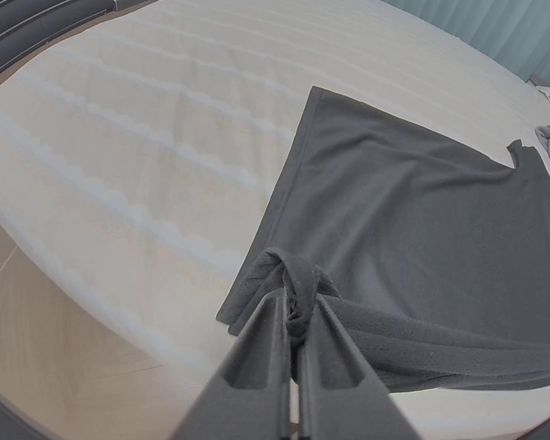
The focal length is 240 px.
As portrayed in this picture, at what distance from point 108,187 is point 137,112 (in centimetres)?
10.1

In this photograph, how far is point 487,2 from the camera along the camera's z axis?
0.692 m

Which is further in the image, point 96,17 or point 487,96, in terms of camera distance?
point 96,17

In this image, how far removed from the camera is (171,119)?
0.237m

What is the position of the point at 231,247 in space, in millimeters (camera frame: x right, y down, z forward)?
(-34, 22, 192)

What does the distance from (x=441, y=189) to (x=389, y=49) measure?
0.415 metres

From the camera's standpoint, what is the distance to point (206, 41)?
32.8 centimetres

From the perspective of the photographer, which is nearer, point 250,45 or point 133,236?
point 133,236

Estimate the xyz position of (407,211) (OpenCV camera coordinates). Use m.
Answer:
(0.135, -0.005, 0.227)

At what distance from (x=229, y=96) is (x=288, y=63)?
0.133 meters

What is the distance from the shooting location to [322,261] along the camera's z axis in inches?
7.61

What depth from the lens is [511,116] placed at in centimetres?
42.5

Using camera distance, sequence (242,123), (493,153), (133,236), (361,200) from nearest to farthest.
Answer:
(133,236) → (361,200) → (242,123) → (493,153)

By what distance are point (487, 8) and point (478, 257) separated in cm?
166.2

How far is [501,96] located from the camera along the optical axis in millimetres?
485

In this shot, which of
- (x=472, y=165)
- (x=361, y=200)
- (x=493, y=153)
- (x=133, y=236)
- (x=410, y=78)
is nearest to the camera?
(x=133, y=236)

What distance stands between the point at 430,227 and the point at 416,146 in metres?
0.120

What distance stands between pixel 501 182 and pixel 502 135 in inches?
7.72

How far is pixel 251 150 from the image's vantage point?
238 millimetres

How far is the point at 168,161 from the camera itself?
0.215 meters

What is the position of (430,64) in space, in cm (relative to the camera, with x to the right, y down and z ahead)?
(39.4, -37.9, 45.0)

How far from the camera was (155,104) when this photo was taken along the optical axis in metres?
0.244

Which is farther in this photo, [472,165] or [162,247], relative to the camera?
[472,165]
